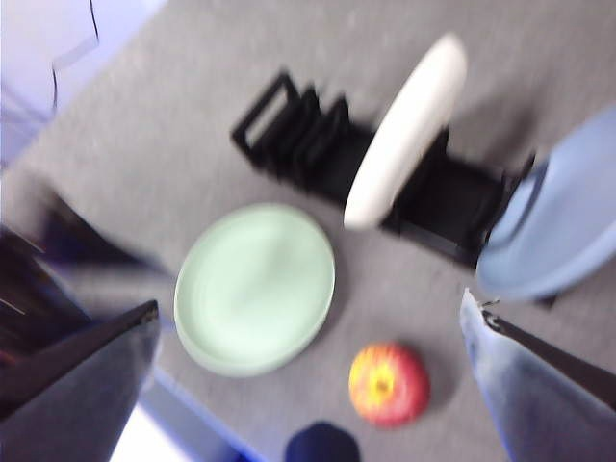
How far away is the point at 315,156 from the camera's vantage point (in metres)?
0.537

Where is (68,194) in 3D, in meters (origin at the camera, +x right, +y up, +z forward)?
(-0.391, 0.055, 0.692)

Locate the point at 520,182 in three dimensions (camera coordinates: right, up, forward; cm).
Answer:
(20.7, 4.8, 44.1)

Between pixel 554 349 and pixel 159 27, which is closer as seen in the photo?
pixel 554 349

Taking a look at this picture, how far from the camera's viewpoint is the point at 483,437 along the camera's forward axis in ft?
1.272

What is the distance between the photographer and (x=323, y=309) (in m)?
0.463

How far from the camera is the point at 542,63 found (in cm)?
53.5

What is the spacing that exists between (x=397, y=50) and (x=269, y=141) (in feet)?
0.795

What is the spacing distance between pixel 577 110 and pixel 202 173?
1.586ft

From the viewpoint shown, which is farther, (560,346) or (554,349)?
(560,346)

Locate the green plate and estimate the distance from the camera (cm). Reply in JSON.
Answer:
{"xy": [255, 288], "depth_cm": 51.8}

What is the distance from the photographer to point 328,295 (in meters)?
0.470

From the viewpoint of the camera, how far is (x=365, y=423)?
42.2 centimetres

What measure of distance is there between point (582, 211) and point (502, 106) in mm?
215

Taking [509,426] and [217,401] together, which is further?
[217,401]

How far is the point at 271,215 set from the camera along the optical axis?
0.539 m

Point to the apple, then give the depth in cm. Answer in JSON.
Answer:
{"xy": [388, 384], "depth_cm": 37.4}

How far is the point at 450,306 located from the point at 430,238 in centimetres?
7.5

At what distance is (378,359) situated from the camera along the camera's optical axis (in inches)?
15.02
